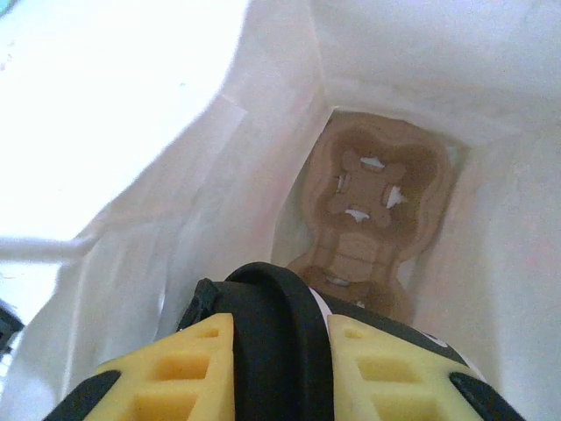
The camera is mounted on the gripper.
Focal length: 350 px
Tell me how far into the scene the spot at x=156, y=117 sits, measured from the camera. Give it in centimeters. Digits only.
31
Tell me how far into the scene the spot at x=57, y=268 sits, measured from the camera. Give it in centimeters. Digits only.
34
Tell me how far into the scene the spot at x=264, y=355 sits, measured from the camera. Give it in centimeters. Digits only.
8
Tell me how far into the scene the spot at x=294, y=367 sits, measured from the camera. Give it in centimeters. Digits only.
8
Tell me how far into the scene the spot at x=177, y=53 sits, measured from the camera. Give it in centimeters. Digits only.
30
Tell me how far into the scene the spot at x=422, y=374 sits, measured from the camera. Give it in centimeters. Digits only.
7
